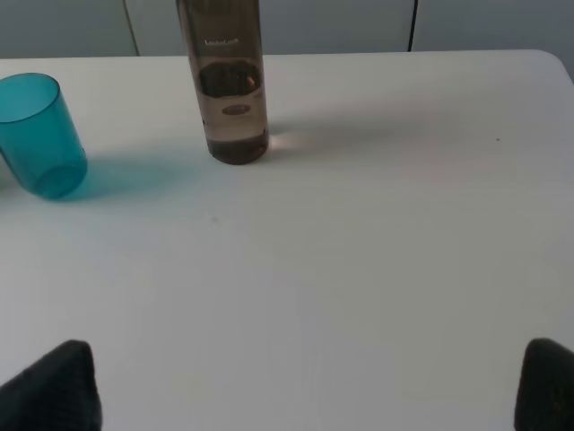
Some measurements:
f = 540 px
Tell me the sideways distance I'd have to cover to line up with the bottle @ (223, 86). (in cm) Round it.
5 centimetres to the left.
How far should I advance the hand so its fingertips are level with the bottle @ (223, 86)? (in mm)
374 millimetres.
